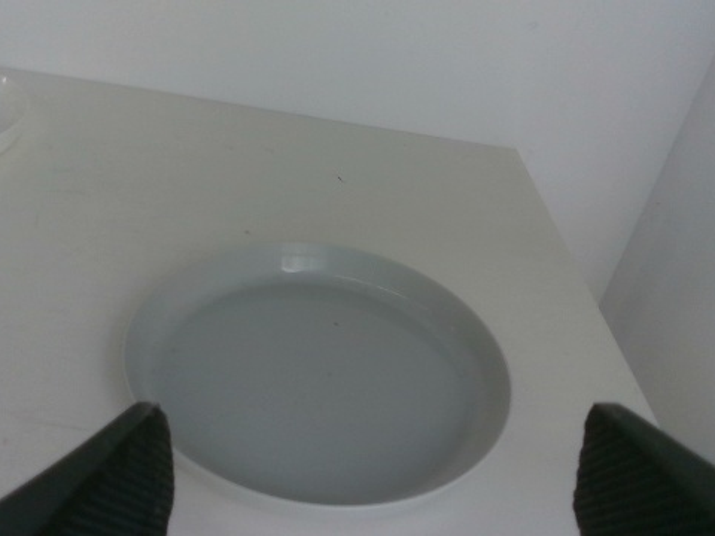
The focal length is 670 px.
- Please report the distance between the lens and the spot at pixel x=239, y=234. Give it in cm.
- About 43.7cm
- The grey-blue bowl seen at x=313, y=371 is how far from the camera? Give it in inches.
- About 13.4in
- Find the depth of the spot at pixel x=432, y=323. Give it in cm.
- About 38.6cm
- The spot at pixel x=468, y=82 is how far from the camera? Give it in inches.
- About 24.0in
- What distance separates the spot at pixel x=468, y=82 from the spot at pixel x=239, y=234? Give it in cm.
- About 28.7cm
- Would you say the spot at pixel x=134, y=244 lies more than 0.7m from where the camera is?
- No
